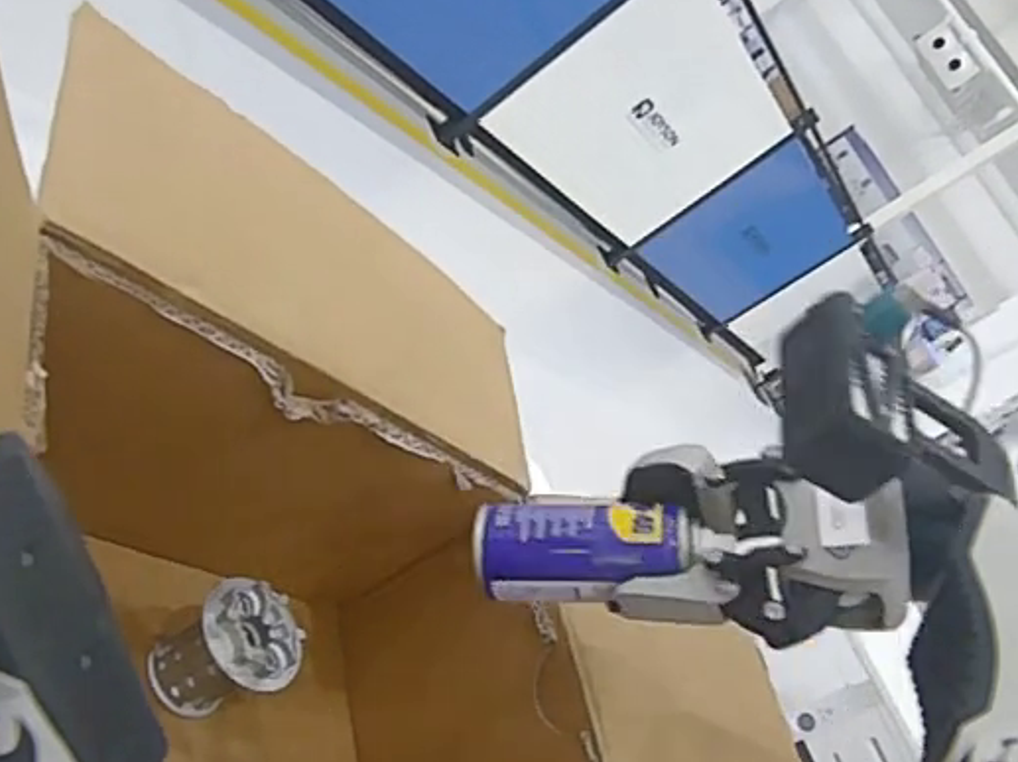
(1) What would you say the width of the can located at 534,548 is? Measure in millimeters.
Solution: Somewhere near 44 mm.
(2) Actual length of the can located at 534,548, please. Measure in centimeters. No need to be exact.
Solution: Maybe 10 cm.
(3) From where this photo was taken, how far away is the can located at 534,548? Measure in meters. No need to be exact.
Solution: 0.42 m or so.
